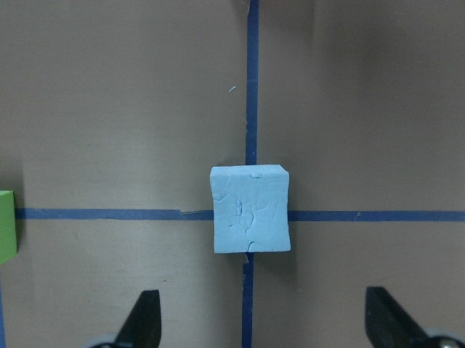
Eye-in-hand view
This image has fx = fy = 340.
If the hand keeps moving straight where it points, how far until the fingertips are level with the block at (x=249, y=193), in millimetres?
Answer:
87
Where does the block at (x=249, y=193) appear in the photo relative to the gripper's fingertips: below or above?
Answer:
above
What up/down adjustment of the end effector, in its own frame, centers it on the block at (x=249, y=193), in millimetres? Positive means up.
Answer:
34
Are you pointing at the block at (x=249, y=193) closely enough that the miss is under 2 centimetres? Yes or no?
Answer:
no
